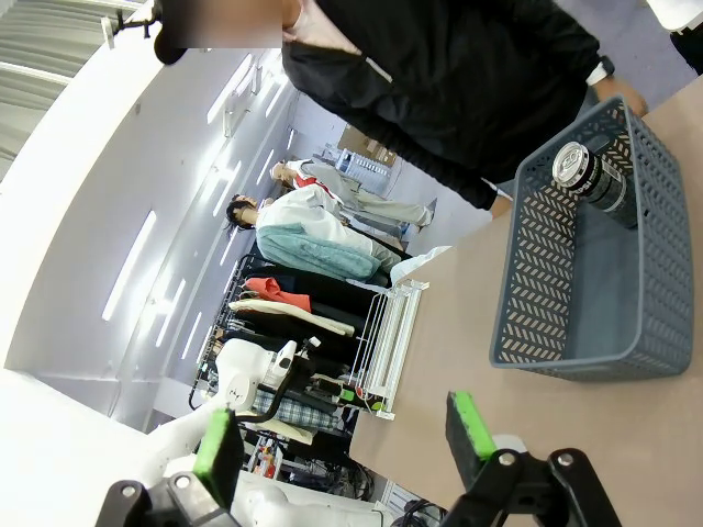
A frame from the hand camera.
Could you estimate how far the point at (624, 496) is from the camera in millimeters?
Looks like 299 millimetres.

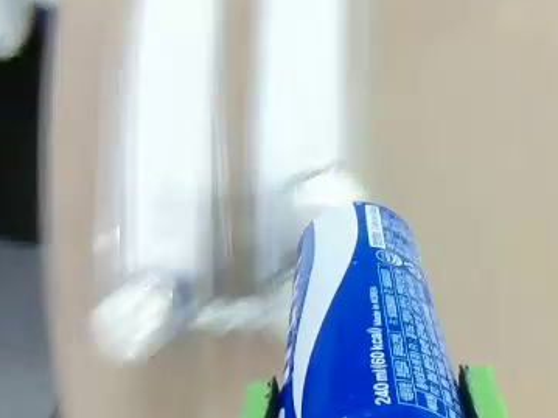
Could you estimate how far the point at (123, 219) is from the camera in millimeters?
Looks like 488 millimetres.

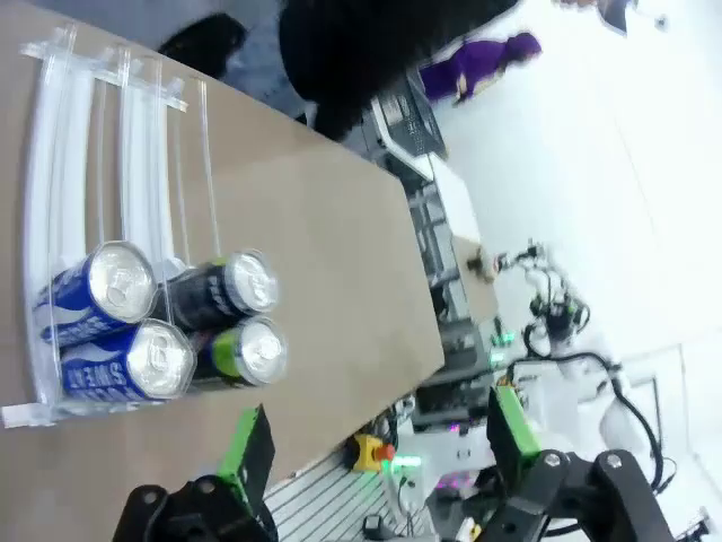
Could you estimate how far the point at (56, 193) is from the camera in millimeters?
Looks like 308 millimetres.

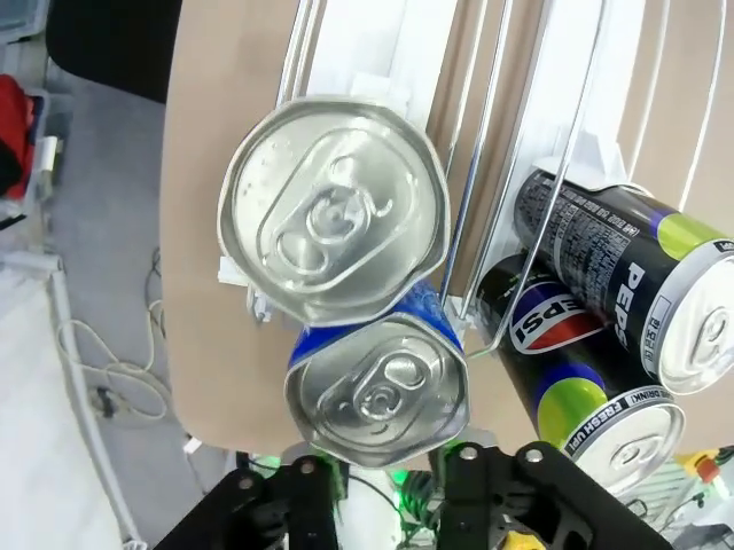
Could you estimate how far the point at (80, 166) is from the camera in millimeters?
Looks like 1048 millimetres.

